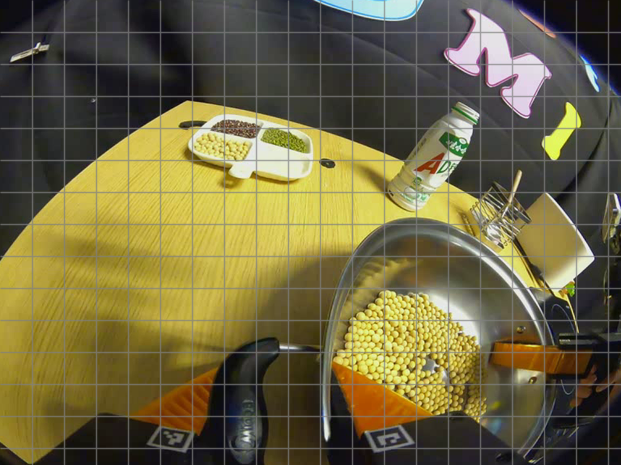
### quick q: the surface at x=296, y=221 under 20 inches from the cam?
yes

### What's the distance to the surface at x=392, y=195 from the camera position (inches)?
14.9

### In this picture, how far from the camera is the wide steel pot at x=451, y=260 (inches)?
9.2

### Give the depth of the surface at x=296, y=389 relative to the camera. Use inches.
5.4

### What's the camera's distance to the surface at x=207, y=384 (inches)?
3.6

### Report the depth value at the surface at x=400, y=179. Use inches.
14.3

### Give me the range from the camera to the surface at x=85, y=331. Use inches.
4.1

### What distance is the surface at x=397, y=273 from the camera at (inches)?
8.9

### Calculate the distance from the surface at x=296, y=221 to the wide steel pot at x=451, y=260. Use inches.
6.5

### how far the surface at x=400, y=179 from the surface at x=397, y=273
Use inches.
7.8

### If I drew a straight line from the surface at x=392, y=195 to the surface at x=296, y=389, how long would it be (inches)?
12.9

